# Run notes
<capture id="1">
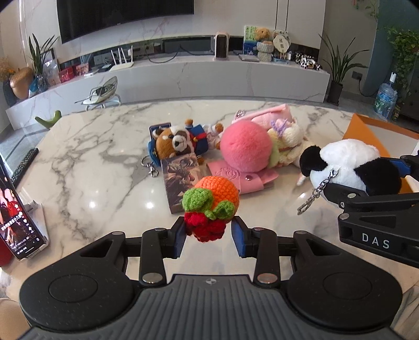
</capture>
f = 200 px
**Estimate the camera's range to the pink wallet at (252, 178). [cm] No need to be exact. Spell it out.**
Twenty-nine centimetres

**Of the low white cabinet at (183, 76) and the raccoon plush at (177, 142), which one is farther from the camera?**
The low white cabinet

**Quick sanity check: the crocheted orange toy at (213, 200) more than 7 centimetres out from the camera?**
Yes

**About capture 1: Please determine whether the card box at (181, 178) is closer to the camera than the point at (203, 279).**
No

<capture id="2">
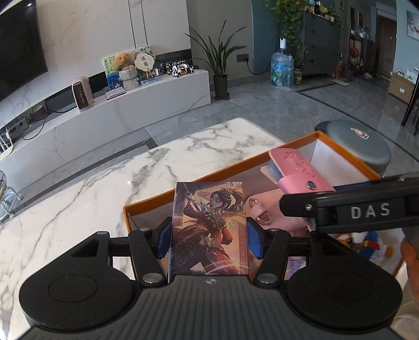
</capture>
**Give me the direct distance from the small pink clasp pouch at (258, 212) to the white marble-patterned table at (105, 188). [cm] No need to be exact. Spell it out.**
Thirty-two centimetres

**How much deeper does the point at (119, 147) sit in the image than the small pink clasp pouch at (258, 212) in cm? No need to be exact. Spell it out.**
One hundred four centimetres

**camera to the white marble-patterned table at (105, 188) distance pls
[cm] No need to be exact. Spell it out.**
Thirty-seven centimetres

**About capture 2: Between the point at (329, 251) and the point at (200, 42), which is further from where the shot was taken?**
The point at (200, 42)

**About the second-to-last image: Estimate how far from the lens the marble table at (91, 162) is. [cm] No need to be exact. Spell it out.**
Thirty-five centimetres

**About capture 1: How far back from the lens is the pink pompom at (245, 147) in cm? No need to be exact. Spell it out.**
Twenty-six centimetres

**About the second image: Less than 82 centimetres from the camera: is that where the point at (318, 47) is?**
No

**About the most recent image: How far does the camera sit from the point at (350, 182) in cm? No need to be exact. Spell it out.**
Twenty-four centimetres

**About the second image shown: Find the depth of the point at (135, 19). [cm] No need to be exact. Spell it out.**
One hundred seven centimetres

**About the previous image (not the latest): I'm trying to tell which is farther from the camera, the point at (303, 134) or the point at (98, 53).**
The point at (98, 53)

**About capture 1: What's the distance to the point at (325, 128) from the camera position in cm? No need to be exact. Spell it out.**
Forty-five centimetres

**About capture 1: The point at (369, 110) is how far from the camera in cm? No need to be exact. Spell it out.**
One hundred sixty centimetres

